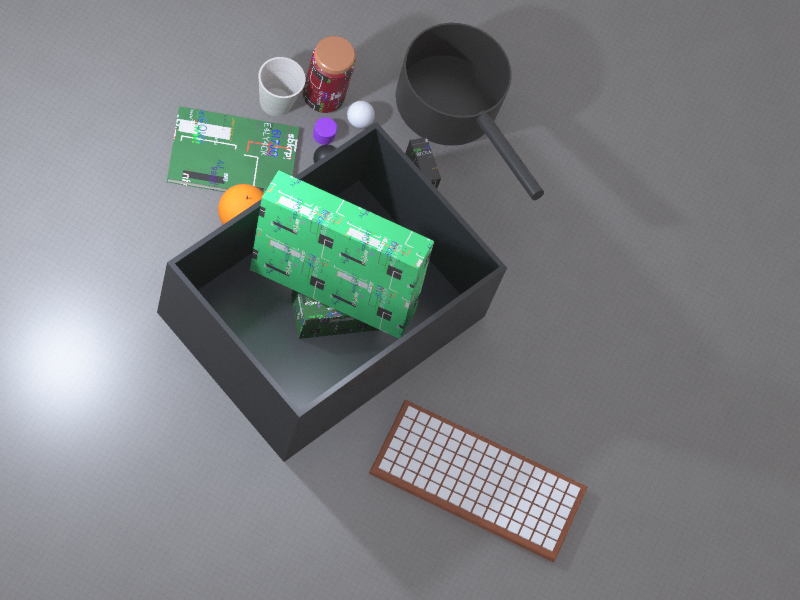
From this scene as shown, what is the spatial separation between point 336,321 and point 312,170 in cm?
22.8

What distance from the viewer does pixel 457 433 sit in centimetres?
396.3

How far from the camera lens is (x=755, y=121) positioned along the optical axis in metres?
4.31

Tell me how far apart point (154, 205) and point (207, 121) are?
165mm

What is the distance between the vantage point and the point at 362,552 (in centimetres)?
387.5

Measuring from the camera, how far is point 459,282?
4057 mm

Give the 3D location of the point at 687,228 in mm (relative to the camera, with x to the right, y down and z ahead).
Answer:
(452, -112, 4200)

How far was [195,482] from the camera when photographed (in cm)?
387.8

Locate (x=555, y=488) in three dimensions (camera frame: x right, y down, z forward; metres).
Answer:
(0.230, 0.279, 3.954)

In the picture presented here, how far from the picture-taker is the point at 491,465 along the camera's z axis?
3950 mm

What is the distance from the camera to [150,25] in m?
4.20

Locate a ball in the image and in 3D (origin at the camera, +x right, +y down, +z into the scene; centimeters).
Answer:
[360,114], at (-6.1, -28.8, 414.3)

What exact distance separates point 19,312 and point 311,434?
0.47 metres

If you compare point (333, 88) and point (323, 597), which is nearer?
point (323, 597)

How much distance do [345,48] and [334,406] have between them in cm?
58.2

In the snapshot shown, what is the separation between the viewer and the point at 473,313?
4.00 meters

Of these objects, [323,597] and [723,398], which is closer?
[323,597]

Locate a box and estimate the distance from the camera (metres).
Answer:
(340,254), 3.835 metres
